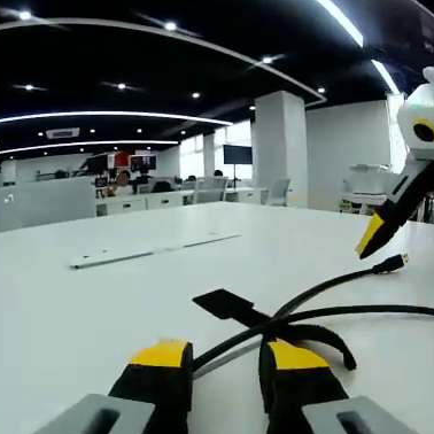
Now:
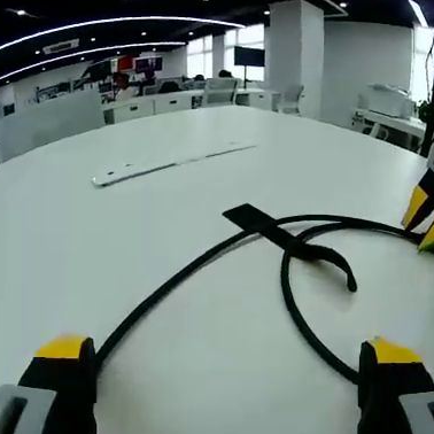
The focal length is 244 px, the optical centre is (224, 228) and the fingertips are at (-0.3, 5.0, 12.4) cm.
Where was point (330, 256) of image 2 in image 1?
[317, 334]
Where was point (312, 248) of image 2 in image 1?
[295, 328]
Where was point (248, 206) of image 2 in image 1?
[223, 291]
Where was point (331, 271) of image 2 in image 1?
[321, 351]
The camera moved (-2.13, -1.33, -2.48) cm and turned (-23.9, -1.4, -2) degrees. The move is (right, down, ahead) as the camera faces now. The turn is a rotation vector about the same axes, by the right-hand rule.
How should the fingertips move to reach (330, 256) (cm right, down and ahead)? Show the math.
Match in image 1: (317, 334)
Lens distortion: too large to triangulate
Depth by eye: about 16.9 cm
Right of the camera: about 7.9 cm
Down from the camera: about 2.1 cm
Offset = (right, down, depth) - fingertips = (7.9, 2.1, 16.9) - (-0.3, 5.0, 12.4) = (8.2, -2.9, 4.5) cm
If I closed now, would that point be between the fingertips? no
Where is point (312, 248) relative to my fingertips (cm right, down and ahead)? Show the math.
Match in image 1: (295, 328)
Lens distortion: too large to triangulate
Depth by eye: about 18.1 cm
Right of the camera: about 6.9 cm
Down from the camera: about 1.6 cm
Offset = (right, down, depth) - fingertips = (6.9, 1.6, 18.1) - (-0.3, 5.0, 12.4) = (7.2, -3.4, 5.7) cm
If I closed now, would that point be between the fingertips? no
